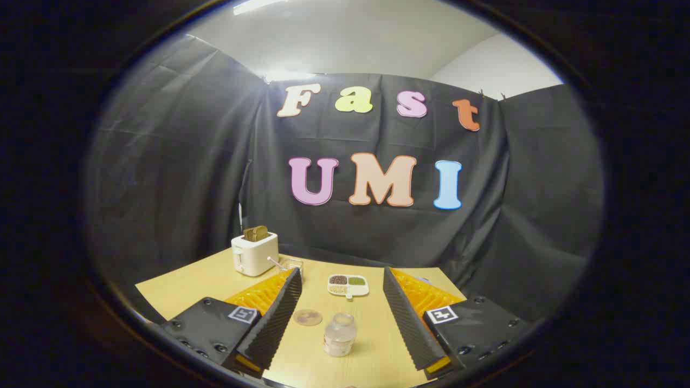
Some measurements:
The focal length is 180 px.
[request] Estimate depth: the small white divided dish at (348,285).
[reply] Close to 58.8 cm.
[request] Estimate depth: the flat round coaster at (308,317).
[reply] Close to 38.6 cm.
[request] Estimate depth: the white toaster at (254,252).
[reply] Close to 57.0 cm.
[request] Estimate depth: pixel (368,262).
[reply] Close to 92.3 cm.
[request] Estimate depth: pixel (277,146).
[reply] Close to 107.9 cm.
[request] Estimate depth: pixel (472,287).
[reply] Close to 70.3 cm.
